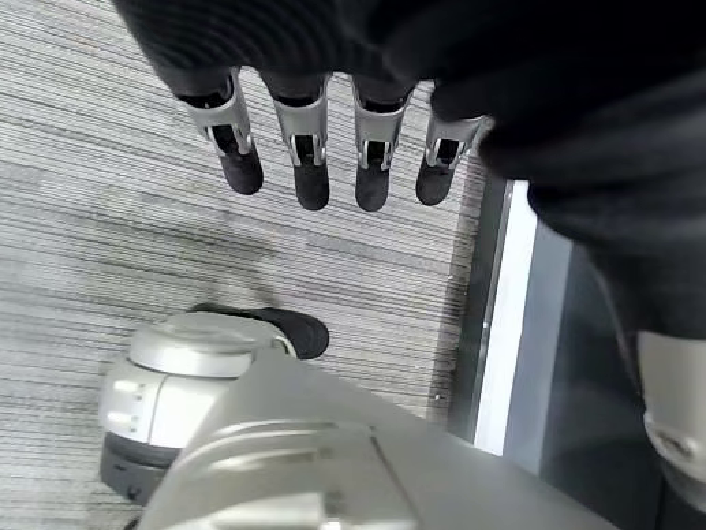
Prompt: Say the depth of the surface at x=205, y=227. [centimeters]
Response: 52.2 centimeters

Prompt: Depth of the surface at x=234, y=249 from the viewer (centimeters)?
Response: 53.0 centimeters

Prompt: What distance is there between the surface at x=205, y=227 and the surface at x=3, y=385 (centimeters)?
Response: 27.2 centimeters

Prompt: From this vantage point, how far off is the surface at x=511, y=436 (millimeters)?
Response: 477 millimeters

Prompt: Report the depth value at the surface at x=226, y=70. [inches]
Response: 3.8 inches

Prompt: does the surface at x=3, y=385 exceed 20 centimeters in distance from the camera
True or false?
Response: true

